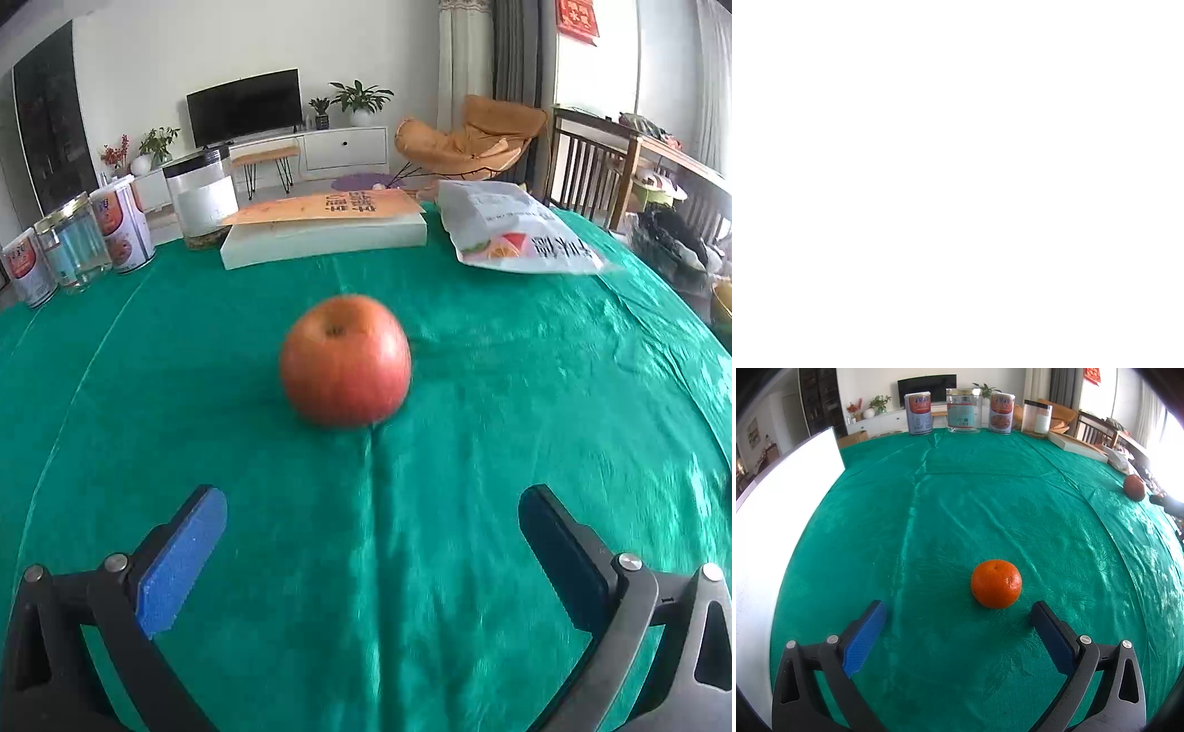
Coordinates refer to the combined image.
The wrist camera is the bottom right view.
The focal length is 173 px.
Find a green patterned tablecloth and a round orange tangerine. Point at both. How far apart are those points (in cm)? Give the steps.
Green patterned tablecloth: at (960, 502), depth ≈ 17.9 cm
Round orange tangerine: at (996, 583), depth ≈ 9.6 cm
Difference across the image ≈ 7.4 cm
Depth difference = 17.9 - 9.6 = 8.3 cm
Total distance = √(difference across the image² + depth difference²) = √(7.4² + 8.3²) = 11.1 cm
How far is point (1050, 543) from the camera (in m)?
0.146
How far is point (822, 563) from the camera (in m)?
0.134
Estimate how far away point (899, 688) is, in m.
0.079
